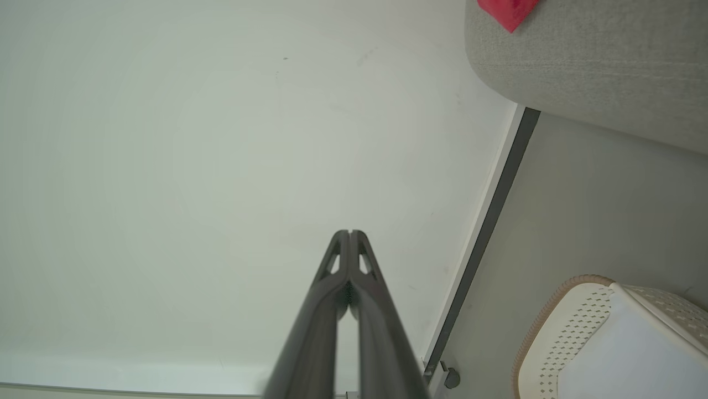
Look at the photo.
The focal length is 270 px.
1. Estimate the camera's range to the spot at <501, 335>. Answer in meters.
The z-distance from the camera to the spot at <501, 335> is 0.73m.
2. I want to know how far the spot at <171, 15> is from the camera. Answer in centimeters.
The spot at <171, 15> appears at a camera distance of 49cm.
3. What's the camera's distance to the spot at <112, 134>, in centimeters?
The camera sees the spot at <112, 134> at a depth of 59cm.
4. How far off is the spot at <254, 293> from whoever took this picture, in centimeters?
The spot at <254, 293> sits 86cm from the camera.
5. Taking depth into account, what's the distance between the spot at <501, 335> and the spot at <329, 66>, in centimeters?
The real-world distance between the spot at <501, 335> and the spot at <329, 66> is approximately 80cm.
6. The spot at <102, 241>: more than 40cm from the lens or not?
yes
